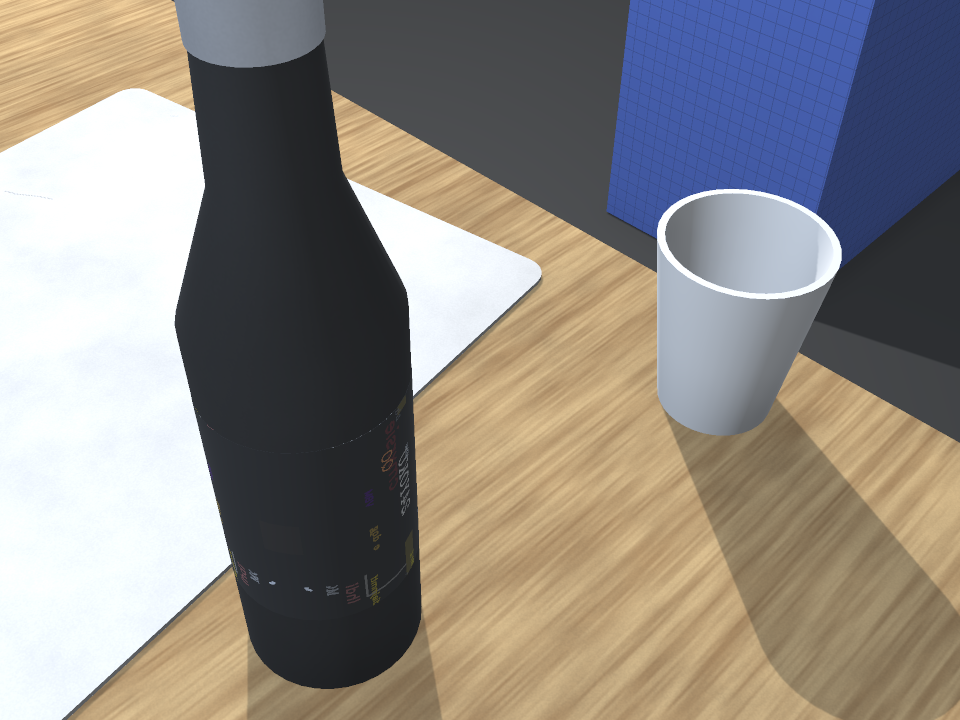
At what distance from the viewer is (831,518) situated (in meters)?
0.406

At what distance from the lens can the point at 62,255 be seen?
1.686 ft

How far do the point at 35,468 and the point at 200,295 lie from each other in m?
0.200

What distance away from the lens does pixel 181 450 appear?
0.424 m

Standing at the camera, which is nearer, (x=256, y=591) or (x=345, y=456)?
(x=345, y=456)

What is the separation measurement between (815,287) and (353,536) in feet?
0.615

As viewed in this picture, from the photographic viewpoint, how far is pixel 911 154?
174.7 cm

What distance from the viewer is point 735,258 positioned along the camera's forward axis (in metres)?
0.438

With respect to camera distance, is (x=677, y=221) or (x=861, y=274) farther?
(x=861, y=274)

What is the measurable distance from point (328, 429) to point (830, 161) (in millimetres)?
1376

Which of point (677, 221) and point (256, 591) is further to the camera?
point (677, 221)

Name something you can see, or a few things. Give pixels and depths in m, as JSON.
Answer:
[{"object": "cup", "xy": [726, 329], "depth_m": 0.389}]

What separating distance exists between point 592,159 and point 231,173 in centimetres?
182.6

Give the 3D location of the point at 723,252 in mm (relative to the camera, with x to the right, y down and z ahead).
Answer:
(99, -44, 436)

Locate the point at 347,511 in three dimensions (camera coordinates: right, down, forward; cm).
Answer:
(-3.6, 4.1, 29.4)

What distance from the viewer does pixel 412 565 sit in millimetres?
340

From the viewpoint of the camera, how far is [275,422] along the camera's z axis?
0.872 ft

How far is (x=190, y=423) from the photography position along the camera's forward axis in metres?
0.435
